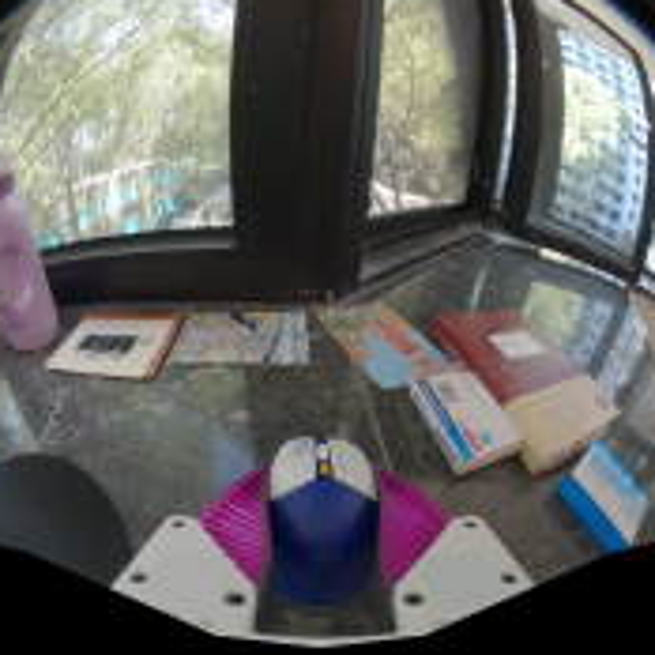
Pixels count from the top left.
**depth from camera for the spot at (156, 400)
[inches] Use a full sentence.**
In this image, the depth of the spot at (156, 400) is roughly 10.6 in.

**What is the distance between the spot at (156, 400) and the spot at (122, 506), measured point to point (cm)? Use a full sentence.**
The segment joining the spot at (156, 400) and the spot at (122, 506) has a length of 11.2 cm.

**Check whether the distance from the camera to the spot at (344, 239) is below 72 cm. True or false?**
true

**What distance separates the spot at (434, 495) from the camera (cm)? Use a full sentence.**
The range from the camera to the spot at (434, 495) is 21.2 cm.

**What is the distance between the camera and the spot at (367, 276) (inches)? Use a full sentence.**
Seen from the camera, the spot at (367, 276) lies at a depth of 18.4 in.

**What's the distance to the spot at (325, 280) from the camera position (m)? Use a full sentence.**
From where the picture was taken, the spot at (325, 280) is about 0.412 m away.

